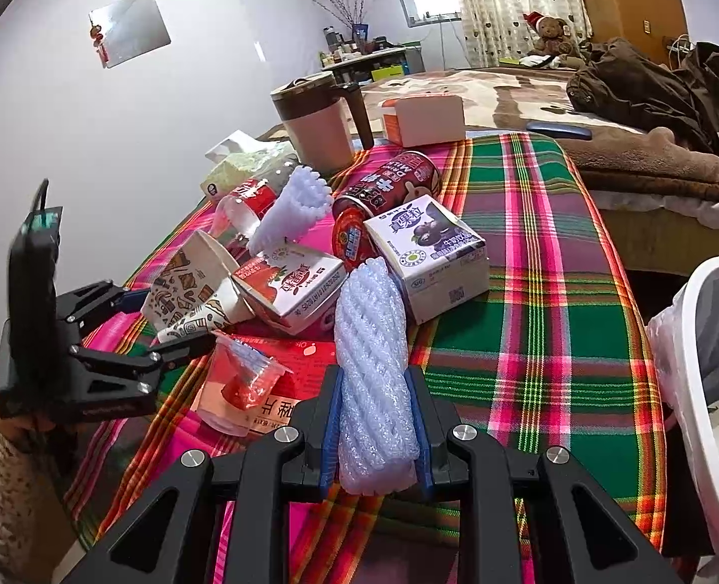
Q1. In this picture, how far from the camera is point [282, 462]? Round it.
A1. 7 centimetres

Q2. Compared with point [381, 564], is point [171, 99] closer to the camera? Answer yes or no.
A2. no

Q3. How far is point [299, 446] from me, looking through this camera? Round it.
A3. 7 centimetres

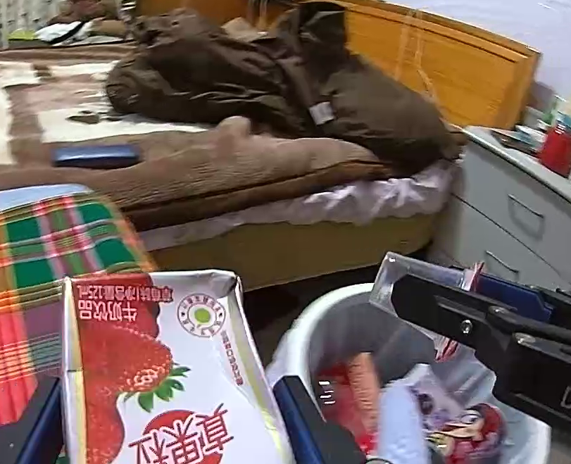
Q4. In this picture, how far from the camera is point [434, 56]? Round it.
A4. 132 centimetres

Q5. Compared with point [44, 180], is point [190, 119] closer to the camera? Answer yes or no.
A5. no

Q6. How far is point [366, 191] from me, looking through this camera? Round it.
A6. 85 centimetres

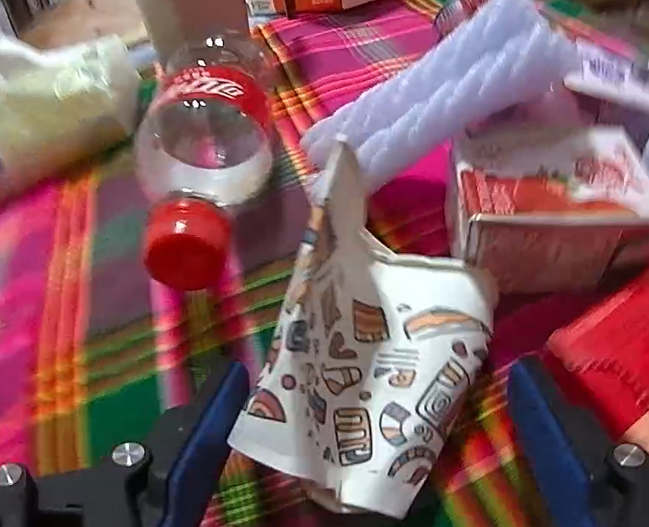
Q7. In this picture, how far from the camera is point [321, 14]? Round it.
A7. 35 centimetres

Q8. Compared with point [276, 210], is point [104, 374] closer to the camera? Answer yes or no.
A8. yes

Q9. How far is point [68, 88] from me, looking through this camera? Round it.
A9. 24 centimetres

